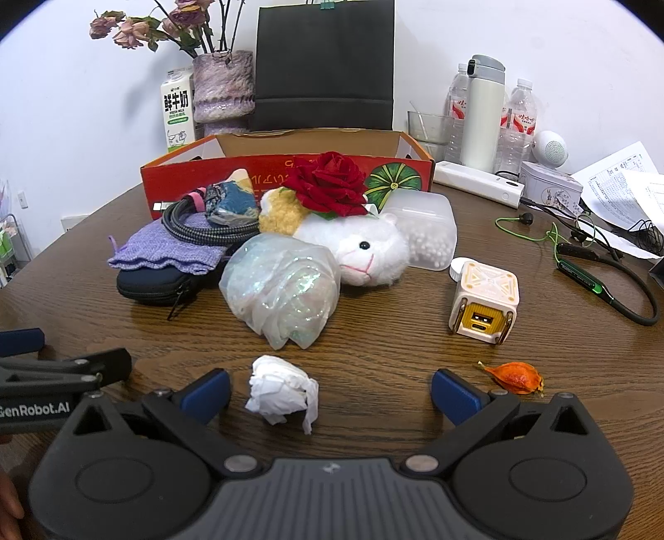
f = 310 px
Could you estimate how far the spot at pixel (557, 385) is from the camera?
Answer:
About 5.9 inches.
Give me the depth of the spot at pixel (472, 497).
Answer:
Looks like 1.7 inches.
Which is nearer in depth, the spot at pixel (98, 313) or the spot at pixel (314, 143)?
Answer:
the spot at pixel (98, 313)
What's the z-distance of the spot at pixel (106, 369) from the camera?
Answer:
The depth is 5.1 inches.
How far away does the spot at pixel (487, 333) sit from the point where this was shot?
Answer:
7.1 inches.
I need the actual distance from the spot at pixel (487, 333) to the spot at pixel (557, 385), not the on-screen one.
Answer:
Looks like 2.4 inches.
